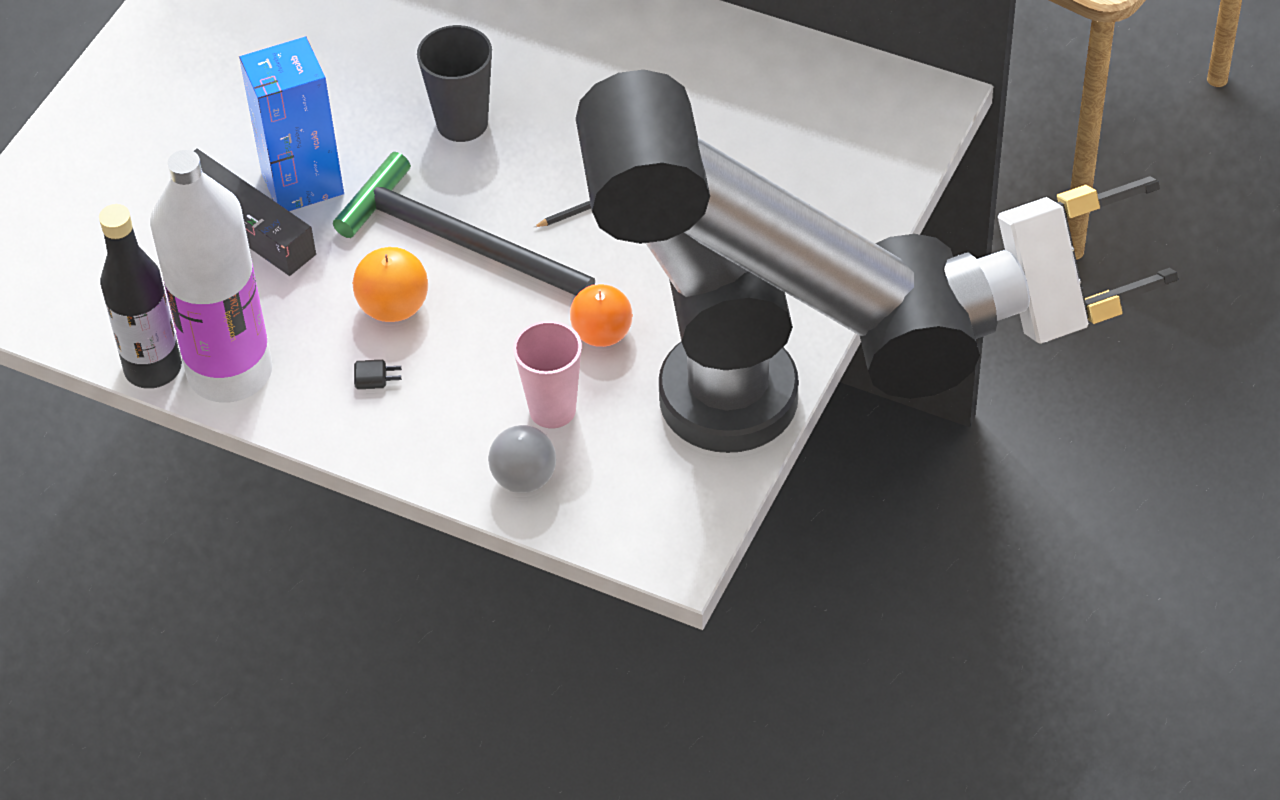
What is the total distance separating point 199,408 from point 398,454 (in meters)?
0.214

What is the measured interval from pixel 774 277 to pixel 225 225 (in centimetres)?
52.7

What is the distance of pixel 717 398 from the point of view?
2917 millimetres

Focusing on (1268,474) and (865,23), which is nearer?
(865,23)

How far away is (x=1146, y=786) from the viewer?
11.119 feet

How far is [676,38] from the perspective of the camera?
3.297 meters

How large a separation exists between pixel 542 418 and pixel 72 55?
1488mm

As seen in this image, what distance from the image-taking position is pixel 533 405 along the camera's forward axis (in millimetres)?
2940

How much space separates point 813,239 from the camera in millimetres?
2724

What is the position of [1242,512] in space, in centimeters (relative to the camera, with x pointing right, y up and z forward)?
(73.6, -13.7, 362.1)

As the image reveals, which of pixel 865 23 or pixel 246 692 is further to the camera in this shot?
pixel 246 692

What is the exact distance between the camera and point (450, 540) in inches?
142.95

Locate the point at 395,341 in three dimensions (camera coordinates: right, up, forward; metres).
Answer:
(-0.251, 0.060, 3.041)

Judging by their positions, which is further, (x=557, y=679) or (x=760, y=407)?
(x=557, y=679)

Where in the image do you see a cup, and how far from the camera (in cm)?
(457, 80), 311.9 cm

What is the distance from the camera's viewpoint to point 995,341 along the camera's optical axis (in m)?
3.798

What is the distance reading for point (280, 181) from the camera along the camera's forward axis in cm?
311.5

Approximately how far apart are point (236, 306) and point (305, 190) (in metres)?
0.280

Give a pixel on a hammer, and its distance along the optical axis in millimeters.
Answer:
(448, 227), 3103 millimeters
